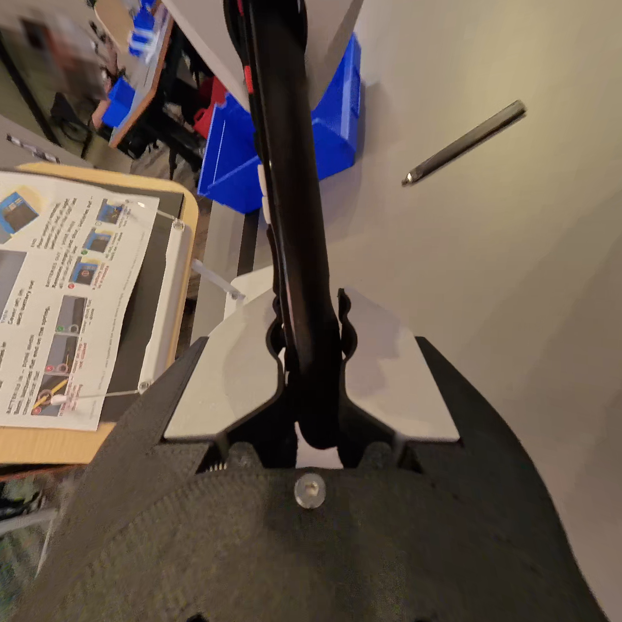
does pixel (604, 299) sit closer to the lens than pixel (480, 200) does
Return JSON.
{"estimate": true}

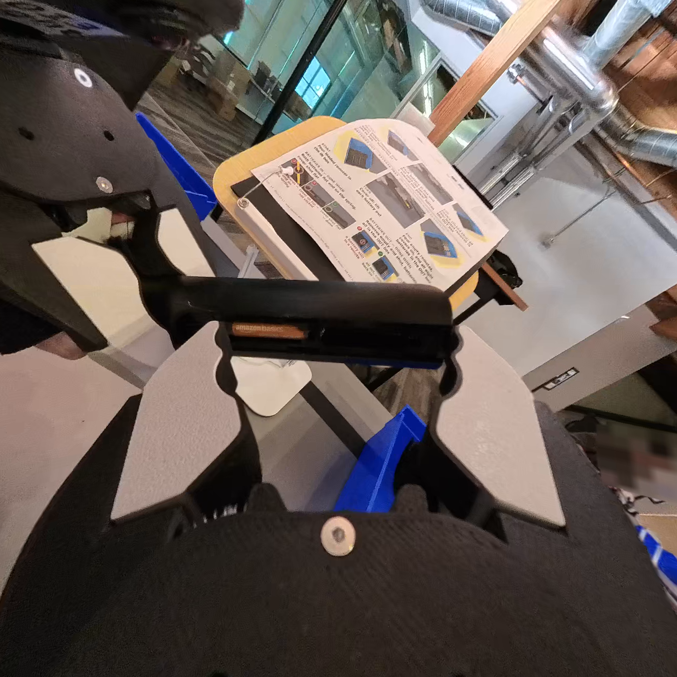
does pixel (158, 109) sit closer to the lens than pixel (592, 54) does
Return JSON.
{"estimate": false}

